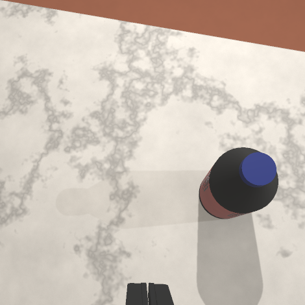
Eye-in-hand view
Input: If the hand keeps moving straight where it points, how far until the fingertips are level with the bottle? In inches, please.
Output: 8.5 inches forward.
Input: Quick one: lateral offset from the jaws to the bottle? In inches, please.
Output: Roughly 3.9 inches to the right.
